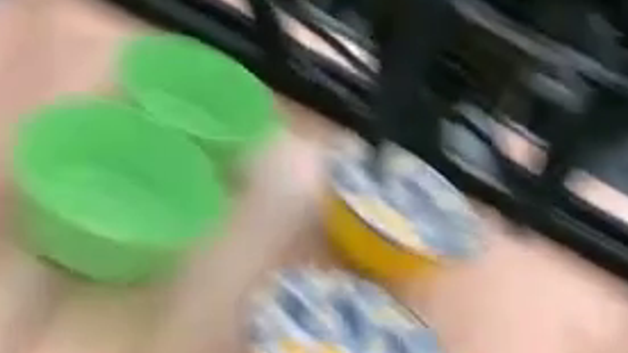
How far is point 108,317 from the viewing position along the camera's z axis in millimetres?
383

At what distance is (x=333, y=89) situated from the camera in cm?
66.3

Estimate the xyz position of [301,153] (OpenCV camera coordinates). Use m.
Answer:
(-0.011, -0.017, 0.602)

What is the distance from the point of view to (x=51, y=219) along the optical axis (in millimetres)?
365

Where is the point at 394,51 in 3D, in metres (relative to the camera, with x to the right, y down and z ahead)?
(0.033, -0.051, 0.315)

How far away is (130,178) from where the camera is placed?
46.2cm

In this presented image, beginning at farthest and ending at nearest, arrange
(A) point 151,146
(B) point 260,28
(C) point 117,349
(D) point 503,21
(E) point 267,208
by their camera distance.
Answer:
(B) point 260,28
(E) point 267,208
(A) point 151,146
(C) point 117,349
(D) point 503,21

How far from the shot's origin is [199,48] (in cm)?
55.3

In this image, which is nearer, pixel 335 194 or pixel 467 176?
pixel 335 194

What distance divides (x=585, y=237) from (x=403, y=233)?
24.6 cm

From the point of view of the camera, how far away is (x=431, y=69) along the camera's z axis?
0.346 m

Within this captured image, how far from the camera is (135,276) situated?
400 mm

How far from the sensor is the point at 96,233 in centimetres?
36.4

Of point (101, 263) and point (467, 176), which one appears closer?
point (101, 263)

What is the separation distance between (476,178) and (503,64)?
34.7 centimetres

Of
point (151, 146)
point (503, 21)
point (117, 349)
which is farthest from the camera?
point (151, 146)

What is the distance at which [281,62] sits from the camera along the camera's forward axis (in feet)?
2.152

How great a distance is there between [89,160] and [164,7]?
238mm

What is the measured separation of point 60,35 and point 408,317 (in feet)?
1.151

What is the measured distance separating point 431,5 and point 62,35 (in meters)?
0.366

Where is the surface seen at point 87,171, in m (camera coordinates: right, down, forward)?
(-0.140, -0.002, 0.452)

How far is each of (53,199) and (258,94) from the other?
0.182 meters

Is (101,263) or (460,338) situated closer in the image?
(101,263)
